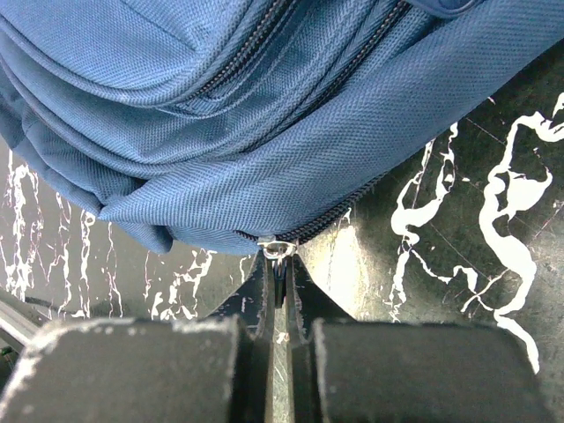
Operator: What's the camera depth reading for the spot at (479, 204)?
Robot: From the viewpoint of this photo, the spot at (479, 204) is 157 mm away.
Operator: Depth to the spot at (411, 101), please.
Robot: By my estimate, the spot at (411, 101) is 89 mm from the camera.
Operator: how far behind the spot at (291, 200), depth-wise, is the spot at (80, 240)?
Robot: The offset in depth of the spot at (80, 240) relative to the spot at (291, 200) is 226 mm.
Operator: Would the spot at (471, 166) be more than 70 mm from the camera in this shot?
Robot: Yes
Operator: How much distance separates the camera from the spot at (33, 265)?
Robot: The spot at (33, 265) sits 383 mm from the camera.
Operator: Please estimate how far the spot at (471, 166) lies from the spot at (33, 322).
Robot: Going straight from the spot at (471, 166) to the spot at (33, 322) covers 470 mm.
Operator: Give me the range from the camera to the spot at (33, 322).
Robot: The spot at (33, 322) has a depth from the camera of 395 mm.
